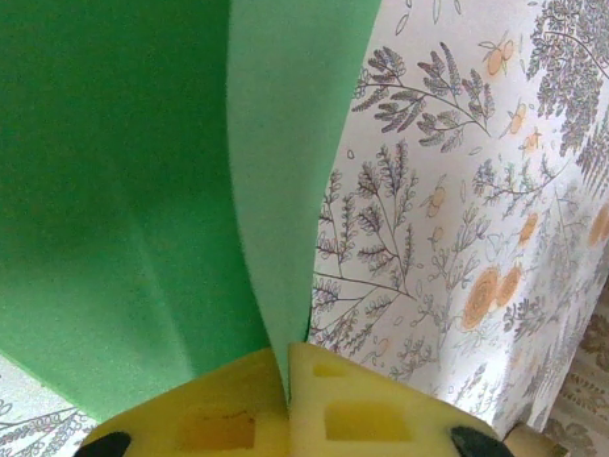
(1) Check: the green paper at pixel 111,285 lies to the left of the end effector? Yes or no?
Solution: yes
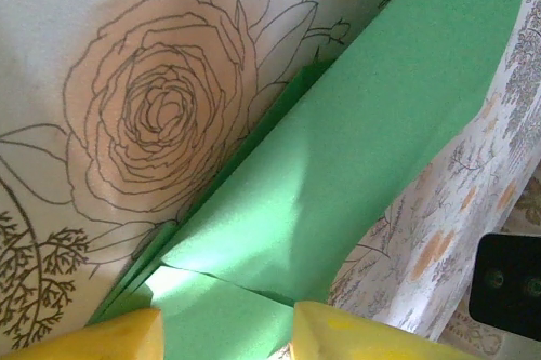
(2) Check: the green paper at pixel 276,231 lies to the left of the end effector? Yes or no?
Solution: no
